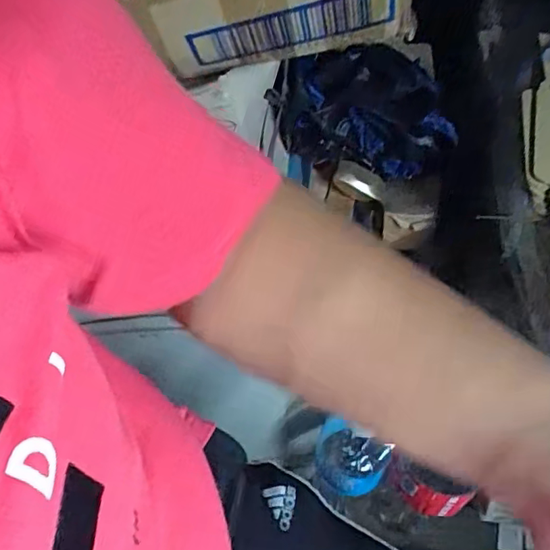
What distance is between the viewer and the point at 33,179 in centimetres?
14.5

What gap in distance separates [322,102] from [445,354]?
0.335 m

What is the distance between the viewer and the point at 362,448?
0.540 m

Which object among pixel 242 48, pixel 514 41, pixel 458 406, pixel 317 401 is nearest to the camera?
pixel 458 406

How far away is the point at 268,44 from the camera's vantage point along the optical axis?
0.422 meters

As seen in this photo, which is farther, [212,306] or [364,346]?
[212,306]

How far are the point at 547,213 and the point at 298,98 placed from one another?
0.236 meters

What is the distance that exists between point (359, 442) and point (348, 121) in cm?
31.4

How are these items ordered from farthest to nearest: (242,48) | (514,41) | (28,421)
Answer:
(514,41), (242,48), (28,421)

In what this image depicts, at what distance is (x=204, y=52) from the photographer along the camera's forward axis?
42.9 cm

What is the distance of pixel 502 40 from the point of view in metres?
0.608

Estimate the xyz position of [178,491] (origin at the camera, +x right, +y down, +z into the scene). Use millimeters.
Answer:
(-38, 84, 211)

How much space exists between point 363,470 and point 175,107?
448 mm

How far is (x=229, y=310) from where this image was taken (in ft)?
0.819

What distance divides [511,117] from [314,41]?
0.200 m

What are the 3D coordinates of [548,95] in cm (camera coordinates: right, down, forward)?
(23.4, -15.3, 46.3)

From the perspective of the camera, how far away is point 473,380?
0.693 feet

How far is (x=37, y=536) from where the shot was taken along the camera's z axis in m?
0.113

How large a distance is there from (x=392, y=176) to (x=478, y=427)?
387mm

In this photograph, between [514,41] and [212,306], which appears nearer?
[212,306]

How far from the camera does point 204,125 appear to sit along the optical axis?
0.766ft

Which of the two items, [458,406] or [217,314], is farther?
[217,314]

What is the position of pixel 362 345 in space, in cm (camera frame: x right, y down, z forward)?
(3.7, 3.0, 23.1)
